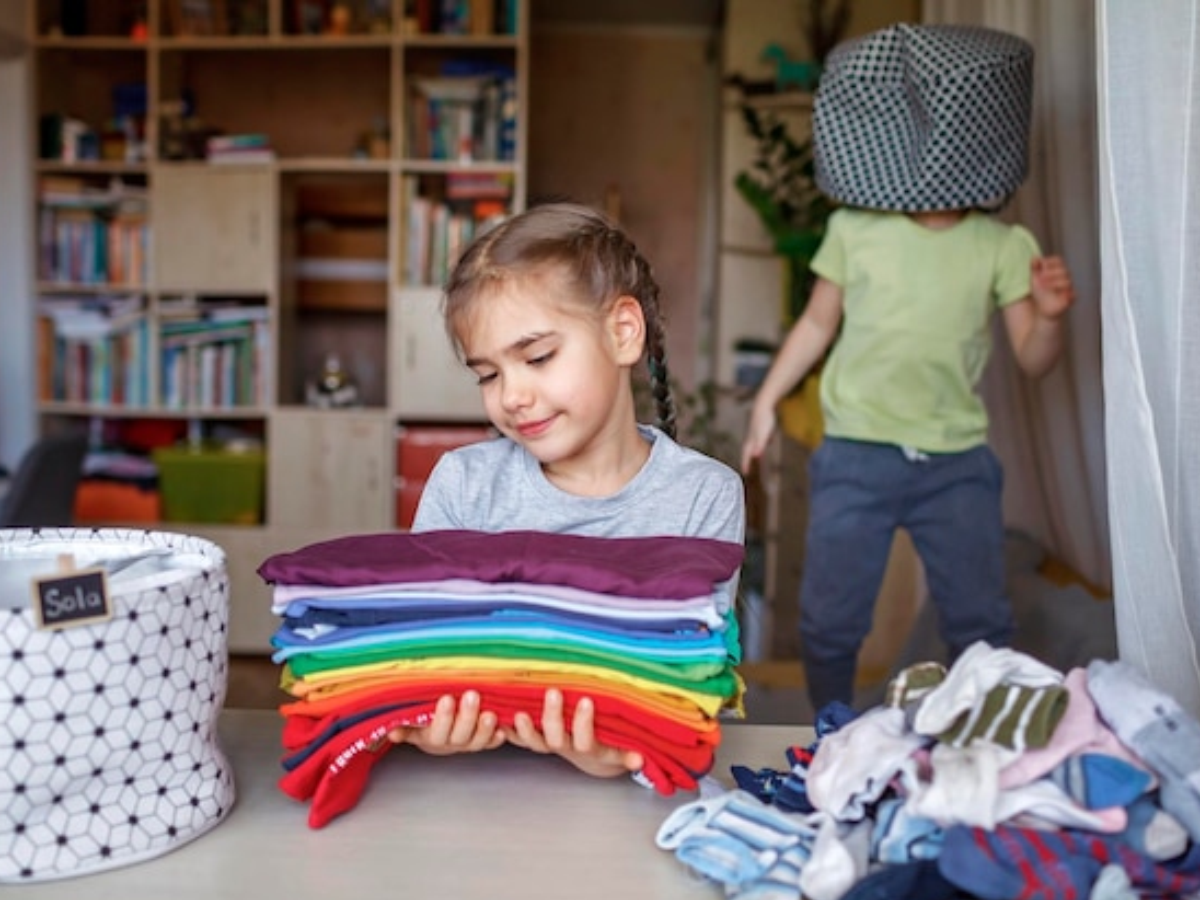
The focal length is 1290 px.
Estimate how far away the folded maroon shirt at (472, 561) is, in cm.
94.7
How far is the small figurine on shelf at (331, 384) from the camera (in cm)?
460.2
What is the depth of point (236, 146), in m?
4.484
